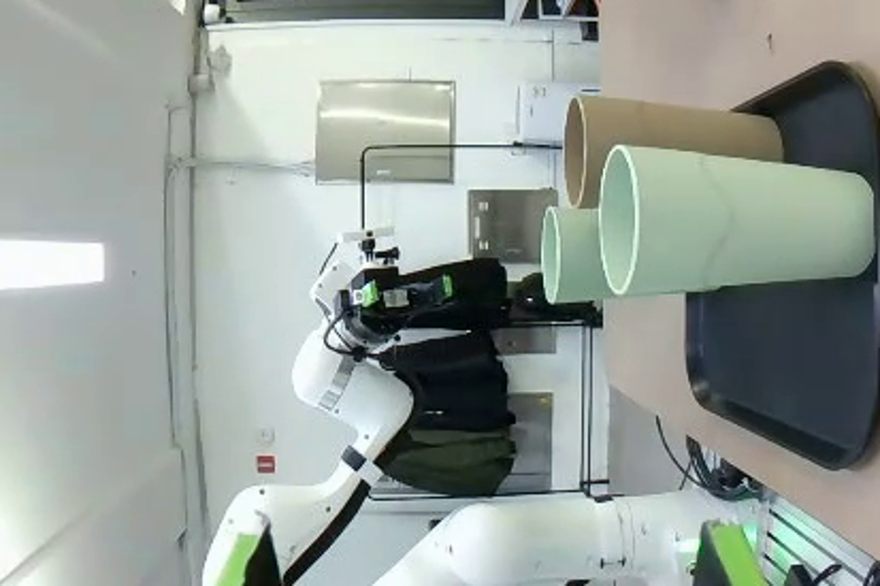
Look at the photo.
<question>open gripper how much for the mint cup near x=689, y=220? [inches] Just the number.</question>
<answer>2.8</answer>
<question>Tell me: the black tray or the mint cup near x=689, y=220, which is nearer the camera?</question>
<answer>mint cup</answer>
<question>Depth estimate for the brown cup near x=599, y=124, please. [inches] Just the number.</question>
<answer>20.5</answer>
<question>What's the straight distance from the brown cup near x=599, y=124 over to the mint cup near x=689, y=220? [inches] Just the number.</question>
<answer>6.0</answer>
